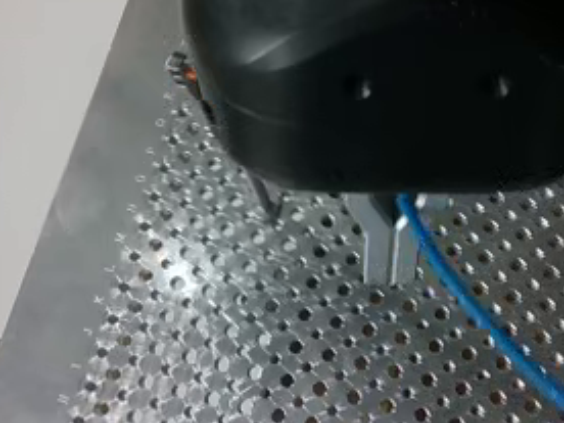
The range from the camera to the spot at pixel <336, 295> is 37.3 cm.
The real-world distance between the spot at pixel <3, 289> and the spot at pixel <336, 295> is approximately 20.4 cm.
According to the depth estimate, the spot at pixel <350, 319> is 36.7 cm from the camera.
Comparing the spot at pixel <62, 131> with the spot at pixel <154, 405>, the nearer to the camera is the spot at pixel <154, 405>.
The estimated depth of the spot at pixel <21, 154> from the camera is 42.2 cm.
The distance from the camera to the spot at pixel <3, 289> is 39.8 cm.
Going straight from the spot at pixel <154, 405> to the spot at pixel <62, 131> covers 18.8 cm.
